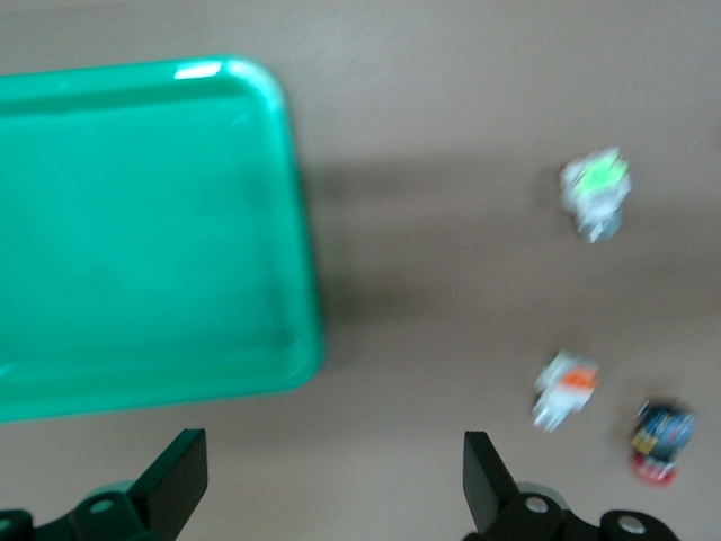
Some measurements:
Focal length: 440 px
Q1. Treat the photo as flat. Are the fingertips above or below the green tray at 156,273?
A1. The fingertips appear below the green tray at 156,273 in the photo.

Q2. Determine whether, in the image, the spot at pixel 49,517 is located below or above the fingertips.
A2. In the image, the spot at pixel 49,517 is below the fingertips.

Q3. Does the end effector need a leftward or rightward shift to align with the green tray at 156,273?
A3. Left, I think.

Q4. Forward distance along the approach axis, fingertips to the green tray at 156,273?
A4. That'd be 20.4 cm.

